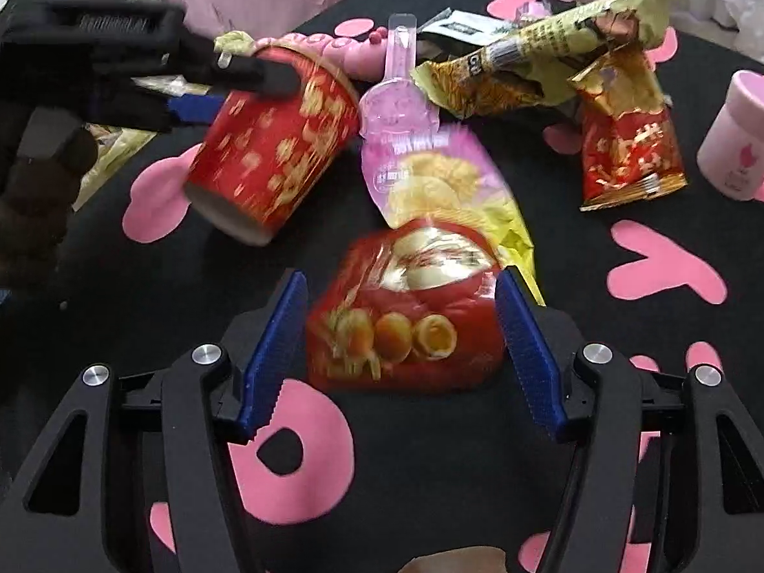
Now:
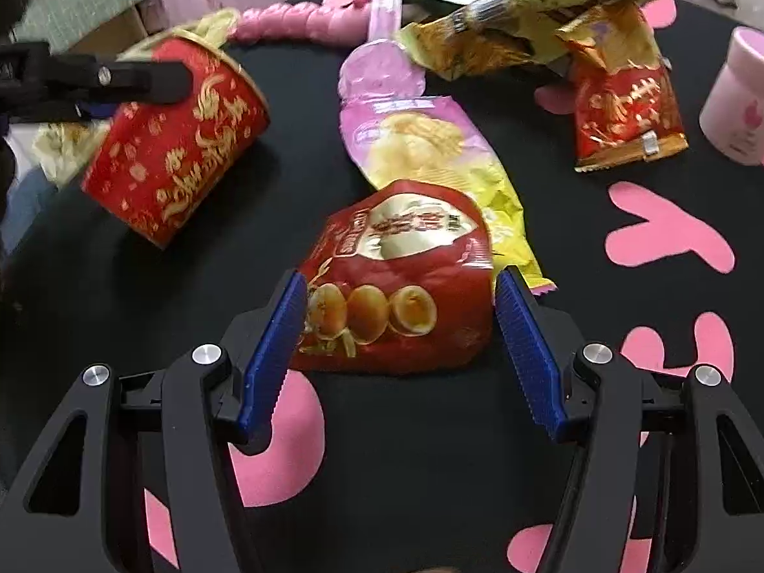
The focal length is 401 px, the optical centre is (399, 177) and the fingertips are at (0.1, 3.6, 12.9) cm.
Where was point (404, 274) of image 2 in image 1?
[427, 305]
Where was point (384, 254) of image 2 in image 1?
[409, 286]
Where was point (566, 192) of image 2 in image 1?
[572, 230]
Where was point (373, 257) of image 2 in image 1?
[399, 288]
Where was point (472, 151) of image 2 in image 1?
[486, 190]
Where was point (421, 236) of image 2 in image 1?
[442, 270]
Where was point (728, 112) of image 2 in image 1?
[725, 152]
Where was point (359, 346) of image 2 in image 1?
[383, 368]
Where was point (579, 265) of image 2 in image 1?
[583, 299]
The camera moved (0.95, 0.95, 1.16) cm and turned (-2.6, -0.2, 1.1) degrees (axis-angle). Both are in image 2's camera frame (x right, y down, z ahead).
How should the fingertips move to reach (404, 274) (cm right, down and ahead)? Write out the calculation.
Same point in image 1: (427, 305)
Lens distortion: too large to triangulate
Depth: about 12.3 cm
Right of the camera = (x - centre x) * depth / focal length = (404 - 399) * 12.3 / 401 = 0.2 cm
Down from the camera = (y - centre y) * depth / focal length = (274 - 177) * 12.3 / 401 = 3.0 cm
Offset = (right, down, depth) - fingertips = (0.2, 3.0, 12.3) - (0.1, 3.6, 12.9) = (0.1, -0.6, -0.6) cm
Is that point where the fingertips would close? yes
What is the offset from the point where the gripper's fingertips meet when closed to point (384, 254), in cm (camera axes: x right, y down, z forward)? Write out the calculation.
Same point in image 1: (409, 286)
Lens distortion: small
Without the rotation = (409, 286) rotated by (2.6, 0.2, -1.1) degrees = (412, 266)
Shift in x = 412 - 384 = 28 px
Pixels from centre = 412 - 399 = 13 px
Depth = (focal length * move right - pixels from centre * move ahead) / shift = (401 * 0.95 - 13 * 1.16) / 28 = (380.95 - 15.08) / 28 = 365.87 / 28 = 13.1 cm
Right of the camera = (x - centre x) * depth / focal length = (384 - 399) * 13.1 / 401 = -0.5 cm
Down from the camera = (y - centre y) * depth / focal length = (254 - 177) * 13.1 / 401 = 2.5 cm
Offset = (right, down, depth) - fingertips = (-0.5, 2.5, 13.1) - (0.1, 3.6, 12.9) = (-0.6, -1.1, 0.2) cm
Is that point where the fingertips would close? yes
